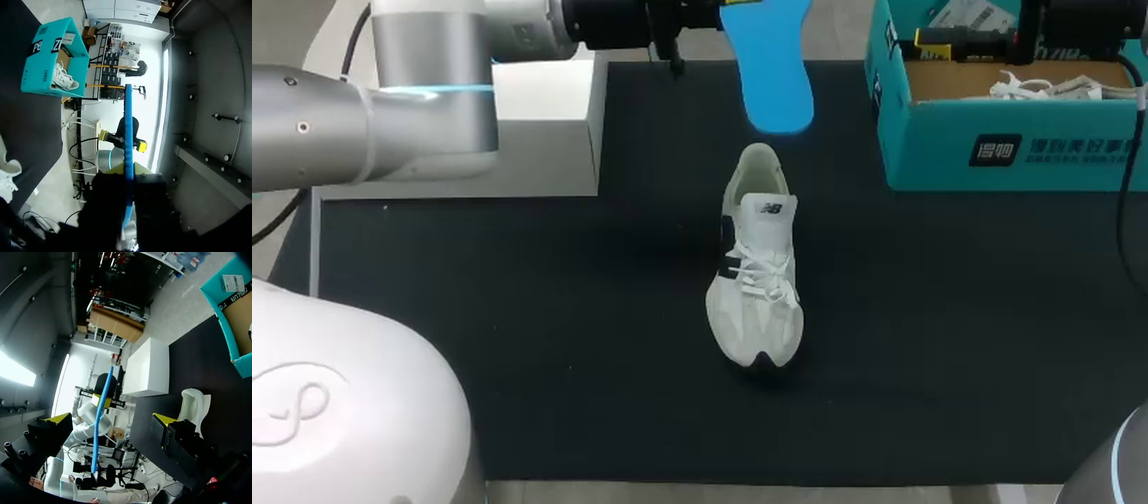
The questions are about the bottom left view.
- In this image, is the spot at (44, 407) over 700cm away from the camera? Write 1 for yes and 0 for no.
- 0
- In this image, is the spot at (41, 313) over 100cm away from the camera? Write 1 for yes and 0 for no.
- 1
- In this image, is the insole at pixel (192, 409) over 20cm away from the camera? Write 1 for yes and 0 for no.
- 1
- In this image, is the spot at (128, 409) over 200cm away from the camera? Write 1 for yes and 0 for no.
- 1
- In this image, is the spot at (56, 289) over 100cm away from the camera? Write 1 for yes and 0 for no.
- 1
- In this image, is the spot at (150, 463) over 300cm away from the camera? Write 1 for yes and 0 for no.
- 0
